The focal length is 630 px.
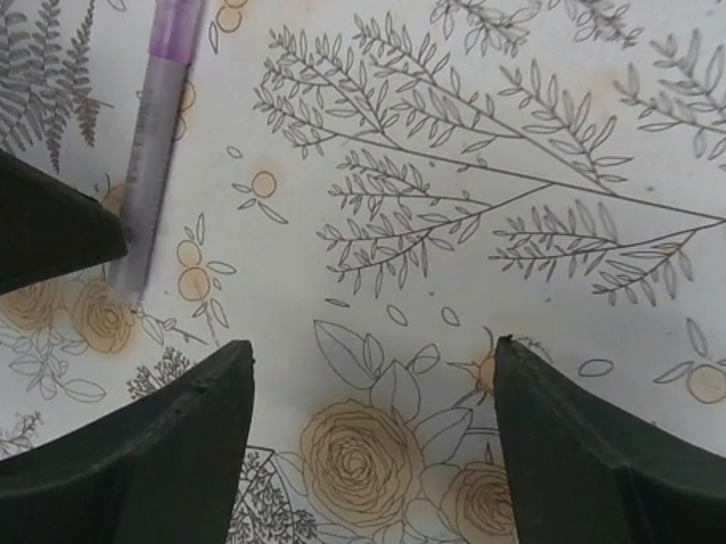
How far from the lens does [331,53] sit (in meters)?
0.178

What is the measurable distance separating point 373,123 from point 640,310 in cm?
8.6

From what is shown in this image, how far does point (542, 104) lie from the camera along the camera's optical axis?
155 mm

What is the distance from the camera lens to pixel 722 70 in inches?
5.45

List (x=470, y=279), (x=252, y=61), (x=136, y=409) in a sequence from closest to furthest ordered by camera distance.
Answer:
(x=136, y=409)
(x=470, y=279)
(x=252, y=61)

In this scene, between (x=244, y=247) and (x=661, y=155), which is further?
(x=244, y=247)

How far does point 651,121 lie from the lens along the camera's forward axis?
0.145m

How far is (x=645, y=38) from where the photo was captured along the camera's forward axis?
144 millimetres

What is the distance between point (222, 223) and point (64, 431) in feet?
0.356

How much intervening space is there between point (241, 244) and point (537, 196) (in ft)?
0.299

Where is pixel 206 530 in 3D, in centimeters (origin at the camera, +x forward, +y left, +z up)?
(10.9, 2.7, -4.5)

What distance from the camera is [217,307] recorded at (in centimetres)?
20.2

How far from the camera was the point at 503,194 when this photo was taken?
161 millimetres

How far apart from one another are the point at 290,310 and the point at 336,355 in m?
0.020

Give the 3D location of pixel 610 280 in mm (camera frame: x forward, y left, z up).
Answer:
(152, -61, -2)

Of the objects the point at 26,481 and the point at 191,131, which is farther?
the point at 191,131

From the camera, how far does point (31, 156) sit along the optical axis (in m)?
0.231

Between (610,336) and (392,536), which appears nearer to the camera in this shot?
(610,336)

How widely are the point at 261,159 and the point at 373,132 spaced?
0.122 feet

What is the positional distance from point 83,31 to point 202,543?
0.597 ft

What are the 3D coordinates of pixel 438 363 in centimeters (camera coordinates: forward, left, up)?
(17.2, -2.1, -2.5)

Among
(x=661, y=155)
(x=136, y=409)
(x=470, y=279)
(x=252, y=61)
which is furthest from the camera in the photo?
(x=252, y=61)

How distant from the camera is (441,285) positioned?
0.170 meters
